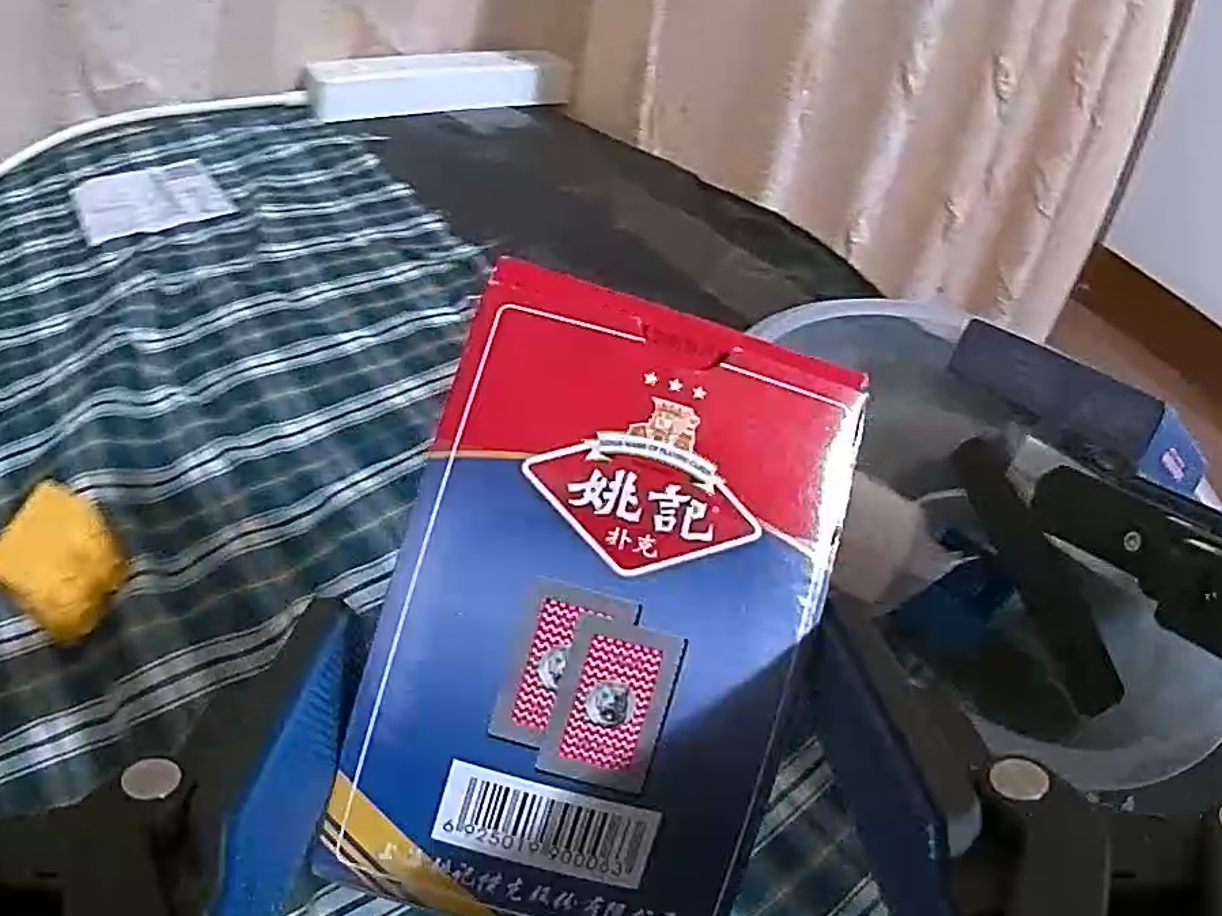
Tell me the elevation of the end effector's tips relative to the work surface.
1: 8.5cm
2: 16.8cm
1
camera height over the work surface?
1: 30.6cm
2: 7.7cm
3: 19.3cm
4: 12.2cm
3
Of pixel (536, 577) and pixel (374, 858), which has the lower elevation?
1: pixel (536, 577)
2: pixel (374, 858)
2
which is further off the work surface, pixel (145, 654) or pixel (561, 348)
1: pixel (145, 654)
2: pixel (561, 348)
2
